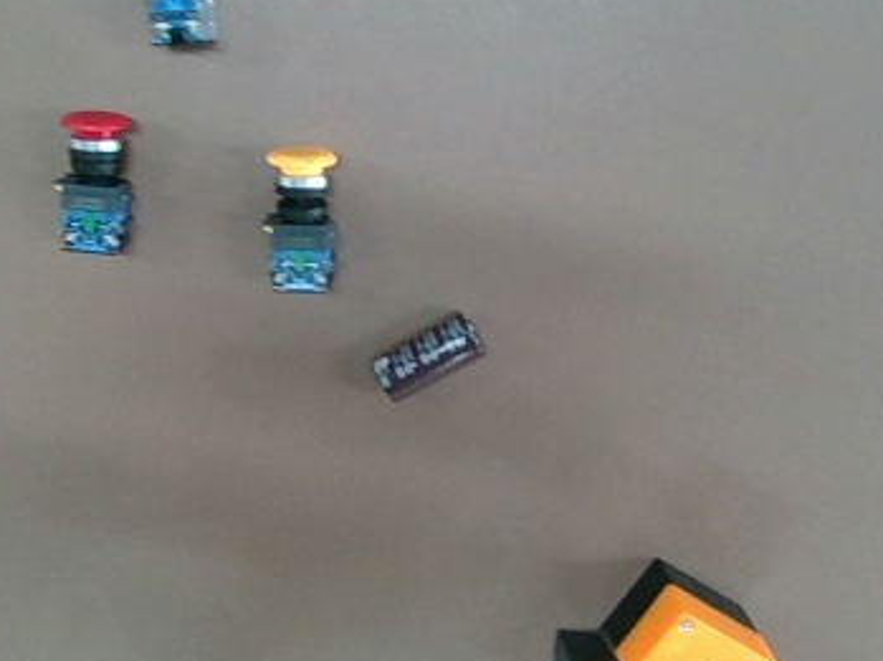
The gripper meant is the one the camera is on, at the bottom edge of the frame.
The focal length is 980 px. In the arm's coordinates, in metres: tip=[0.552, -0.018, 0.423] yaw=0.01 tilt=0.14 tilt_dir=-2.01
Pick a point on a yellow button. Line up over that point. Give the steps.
Yellow button: at (297, 160)
Going straight down, the gripper lands at: (357, 228)
Error right in the image ≈ -0.033 m
Error up in the image ≈ 0.042 m
Image right, in the arm's axes = (cos(yaw), sin(yaw)) = (cos(0.01), sin(0.01)) = (1.000, 0.010)
Image up, in the arm's axes = (-sin(yaw), cos(yaw)) = (-0.010, 1.000)
Move = error right × image right + error up × image up = -0.033 × (1.000, 0.010) + 0.042 × (-0.010, 1.000) = (-0.033, 0.042) m
New position = tip + move = (0.552, -0.018) + (-0.033, 0.042) = (0.519, 0.024) m
Length of the move = √((-0.033)² + 0.042²) = 0.053 m
Already lined up (within 0.02 m)? 0.053 ≥ 0.02, so no
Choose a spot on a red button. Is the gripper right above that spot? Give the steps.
Red button: at (94, 127)
Going straight down, the gripper lands at: (357, 228)
Error right in the image ≈ -0.144 m
Error up in the image ≈ 0.061 m
Image right, in the arm's axes = (cos(yaw), sin(yaw)) = (cos(0.01), sin(0.01)) = (1.000, 0.010)
Image up, in the arm's axes = (-sin(yaw), cos(yaw)) = (-0.010, 1.000)
Move = error right × image right + error up × image up = -0.144 × (1.000, 0.010) + 0.061 × (-0.010, 1.000) = (-0.145, 0.060) m
New position = tip + move = (0.552, -0.018) + (-0.145, 0.060) = (0.407, 0.042) m
Length of the move = √((-0.145)² + 0.060²) = 0.157 m
Lined up (within 0.02 m)? 0.157 ≥ 0.02, so no
